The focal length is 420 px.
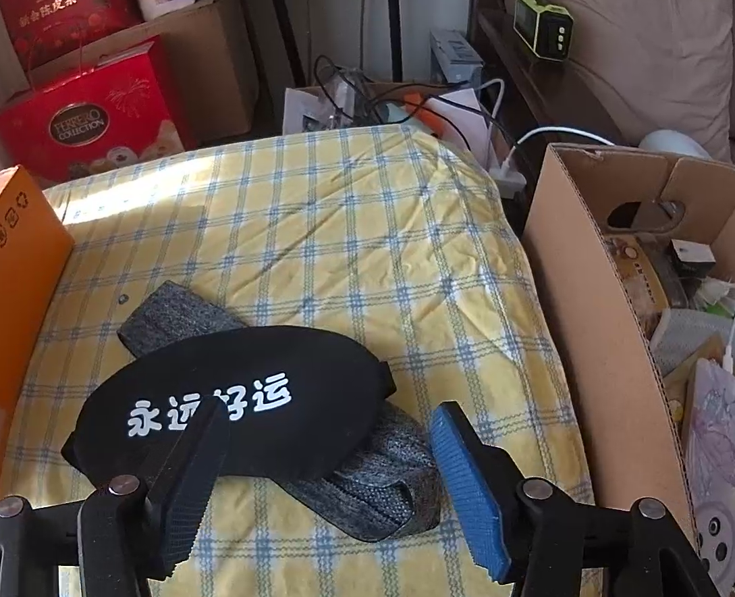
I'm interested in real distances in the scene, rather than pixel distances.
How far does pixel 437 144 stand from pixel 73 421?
360 millimetres

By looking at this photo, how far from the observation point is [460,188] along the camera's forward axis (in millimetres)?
310

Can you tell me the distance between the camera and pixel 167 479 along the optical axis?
7.5 cm

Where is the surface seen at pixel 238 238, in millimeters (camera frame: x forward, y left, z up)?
(292, 94, 44)

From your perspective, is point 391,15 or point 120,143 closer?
point 120,143

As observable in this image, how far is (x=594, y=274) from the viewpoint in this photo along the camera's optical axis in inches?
8.12

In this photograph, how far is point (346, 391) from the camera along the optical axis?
19.9 cm

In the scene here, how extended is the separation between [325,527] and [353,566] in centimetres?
2.4

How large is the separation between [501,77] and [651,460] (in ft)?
2.296

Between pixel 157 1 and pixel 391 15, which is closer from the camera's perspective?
pixel 157 1

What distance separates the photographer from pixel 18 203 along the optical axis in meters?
0.222

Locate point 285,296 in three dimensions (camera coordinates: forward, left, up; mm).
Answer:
(259, 52, 1)

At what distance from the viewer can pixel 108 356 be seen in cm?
23.5

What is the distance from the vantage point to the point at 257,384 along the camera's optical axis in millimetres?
213

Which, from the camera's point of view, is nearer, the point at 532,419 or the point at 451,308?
the point at 532,419

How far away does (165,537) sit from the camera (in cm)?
6.3

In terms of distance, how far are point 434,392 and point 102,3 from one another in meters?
0.705

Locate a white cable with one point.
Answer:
(727, 361)
